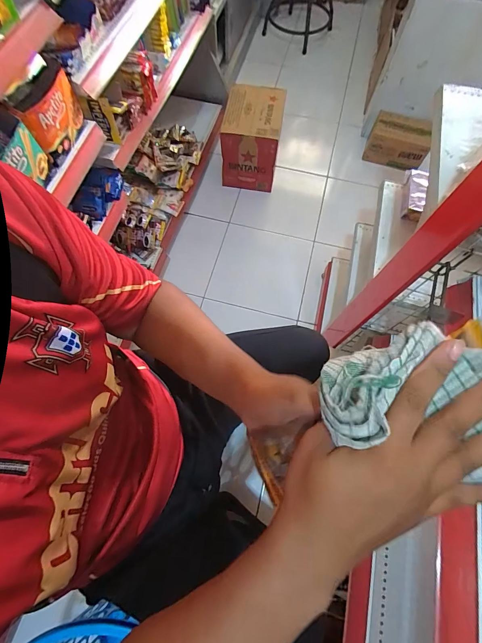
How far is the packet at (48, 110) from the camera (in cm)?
68.7
